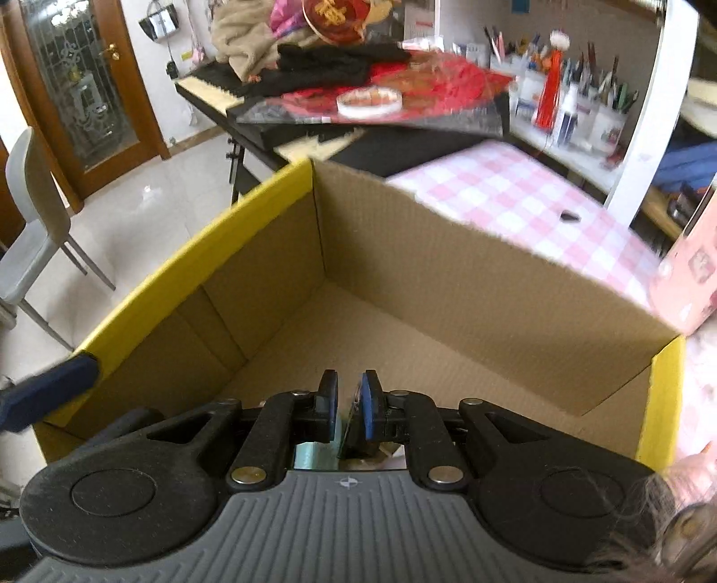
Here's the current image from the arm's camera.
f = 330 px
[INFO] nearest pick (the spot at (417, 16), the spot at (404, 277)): The spot at (404, 277).
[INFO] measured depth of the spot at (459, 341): 22.2 cm.
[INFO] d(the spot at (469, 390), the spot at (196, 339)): 18.2 cm.
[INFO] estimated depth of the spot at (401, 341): 24.5 cm.
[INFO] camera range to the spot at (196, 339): 17.9 cm.
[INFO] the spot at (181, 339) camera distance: 16.8 cm.
